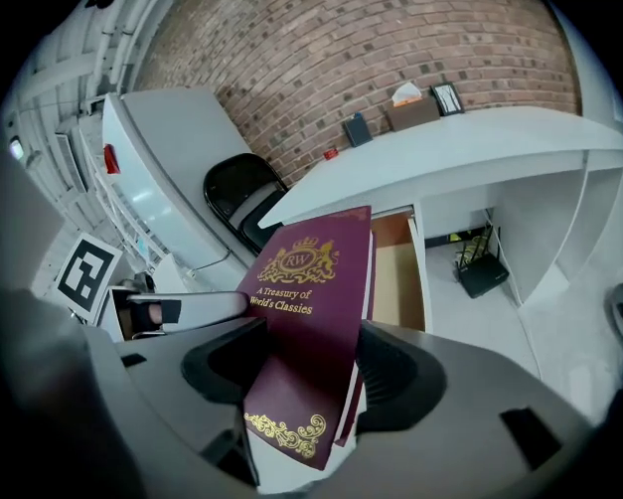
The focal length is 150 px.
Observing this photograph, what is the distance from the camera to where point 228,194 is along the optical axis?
51.9 cm

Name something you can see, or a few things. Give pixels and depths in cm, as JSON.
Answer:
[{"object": "book", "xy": [308, 321], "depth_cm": 9.8}]

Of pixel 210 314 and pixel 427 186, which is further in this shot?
pixel 427 186

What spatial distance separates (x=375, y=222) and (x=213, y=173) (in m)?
0.584

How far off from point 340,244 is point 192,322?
133 mm

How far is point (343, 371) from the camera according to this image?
0.231 feet

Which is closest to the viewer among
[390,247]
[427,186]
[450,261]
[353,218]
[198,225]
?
[353,218]

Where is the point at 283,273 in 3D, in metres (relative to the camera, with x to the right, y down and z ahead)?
(-0.024, 0.021, 0.127)

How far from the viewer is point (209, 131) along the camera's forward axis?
1.626ft

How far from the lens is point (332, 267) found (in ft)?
0.369

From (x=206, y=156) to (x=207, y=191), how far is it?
0.627 feet

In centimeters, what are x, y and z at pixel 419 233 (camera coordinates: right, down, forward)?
(23.8, -3.5, 28.7)

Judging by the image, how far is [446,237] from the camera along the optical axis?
0.767 m

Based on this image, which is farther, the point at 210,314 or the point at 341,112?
the point at 341,112

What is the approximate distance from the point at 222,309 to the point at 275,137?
2.911 ft

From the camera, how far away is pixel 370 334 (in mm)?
70

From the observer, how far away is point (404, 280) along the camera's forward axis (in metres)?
0.334

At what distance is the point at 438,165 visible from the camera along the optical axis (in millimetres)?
154
